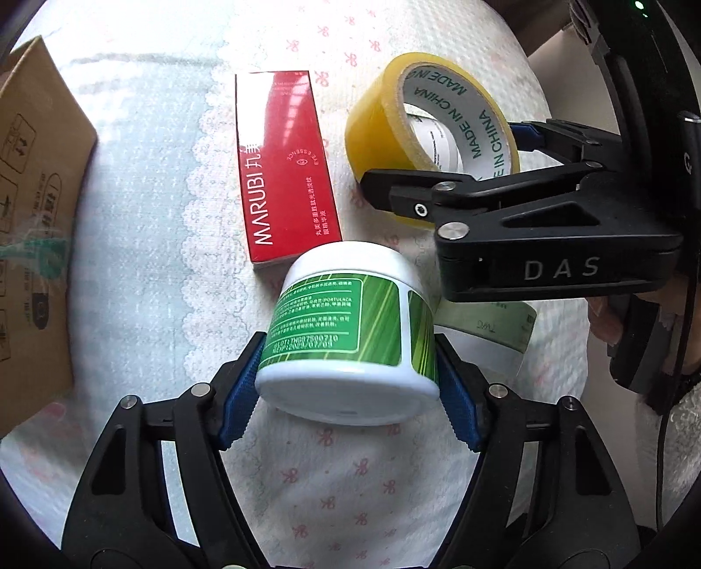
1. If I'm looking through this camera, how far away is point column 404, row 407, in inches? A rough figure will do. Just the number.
3
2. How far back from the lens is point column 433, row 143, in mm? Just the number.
121
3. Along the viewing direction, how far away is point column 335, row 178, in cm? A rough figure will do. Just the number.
16
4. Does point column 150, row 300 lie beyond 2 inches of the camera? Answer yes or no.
yes
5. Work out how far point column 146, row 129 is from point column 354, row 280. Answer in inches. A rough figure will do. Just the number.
6
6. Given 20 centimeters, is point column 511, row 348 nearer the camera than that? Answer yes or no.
yes
